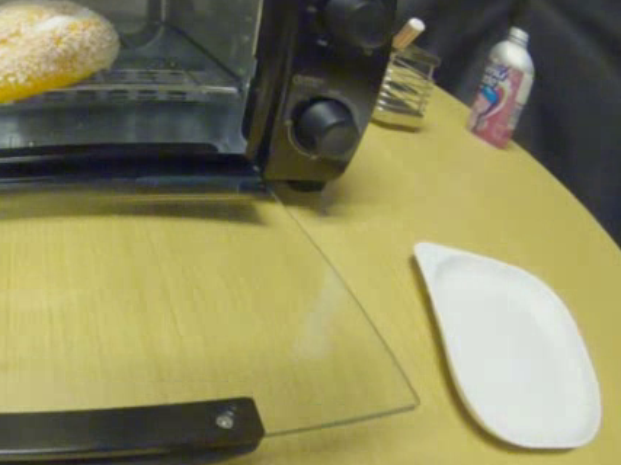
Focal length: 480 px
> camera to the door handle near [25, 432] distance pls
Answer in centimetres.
Roughly 9.2 cm.
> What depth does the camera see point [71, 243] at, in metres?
Depth: 0.213 m.
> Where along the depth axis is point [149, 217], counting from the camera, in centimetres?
Somewhere near 24.8 cm.
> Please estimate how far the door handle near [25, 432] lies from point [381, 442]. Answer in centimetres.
Just about 14.4 cm.
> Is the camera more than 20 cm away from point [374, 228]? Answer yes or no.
yes
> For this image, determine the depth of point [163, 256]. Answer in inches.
I'd estimate 8.9 in.
